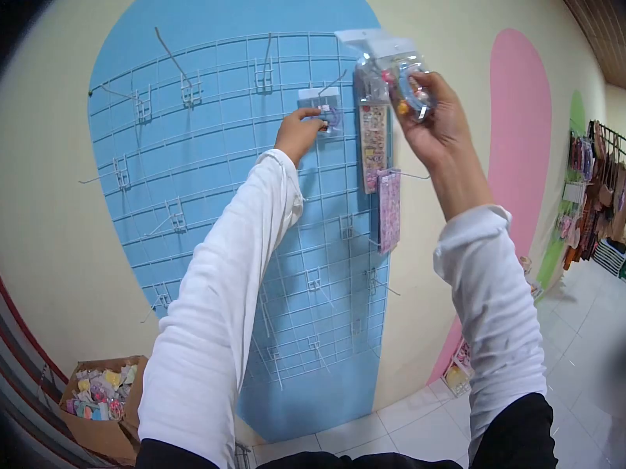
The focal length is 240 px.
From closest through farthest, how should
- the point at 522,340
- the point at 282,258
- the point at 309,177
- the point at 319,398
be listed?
1. the point at 522,340
2. the point at 309,177
3. the point at 282,258
4. the point at 319,398

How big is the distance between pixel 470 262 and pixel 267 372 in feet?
2.323

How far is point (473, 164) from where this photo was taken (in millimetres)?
186

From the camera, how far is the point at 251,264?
0.239 meters

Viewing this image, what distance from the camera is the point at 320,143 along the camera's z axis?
1.511 ft

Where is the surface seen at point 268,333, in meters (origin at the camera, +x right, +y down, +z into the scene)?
(-0.127, 0.272, 0.619)

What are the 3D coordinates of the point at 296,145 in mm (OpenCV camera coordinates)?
(-23, -121, 314)

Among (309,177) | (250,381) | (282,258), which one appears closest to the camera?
(309,177)

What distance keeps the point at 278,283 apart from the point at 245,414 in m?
0.661

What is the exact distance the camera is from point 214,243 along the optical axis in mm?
225

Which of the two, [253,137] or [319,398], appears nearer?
[253,137]

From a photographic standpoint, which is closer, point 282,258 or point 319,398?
point 282,258

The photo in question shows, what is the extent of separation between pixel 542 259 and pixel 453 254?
1.707 m

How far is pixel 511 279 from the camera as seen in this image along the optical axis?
0.556 ft

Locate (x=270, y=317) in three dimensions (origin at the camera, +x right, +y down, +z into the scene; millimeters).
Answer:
(-113, 217, 601)

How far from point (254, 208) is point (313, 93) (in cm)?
28.5

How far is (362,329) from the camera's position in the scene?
0.725m

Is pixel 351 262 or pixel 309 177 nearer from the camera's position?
pixel 309 177

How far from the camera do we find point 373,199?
1.808ft

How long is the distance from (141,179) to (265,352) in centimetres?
56.5

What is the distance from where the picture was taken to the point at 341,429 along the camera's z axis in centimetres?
105.9

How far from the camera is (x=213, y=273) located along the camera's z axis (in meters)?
0.205

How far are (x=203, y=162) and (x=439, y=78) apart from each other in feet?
1.324
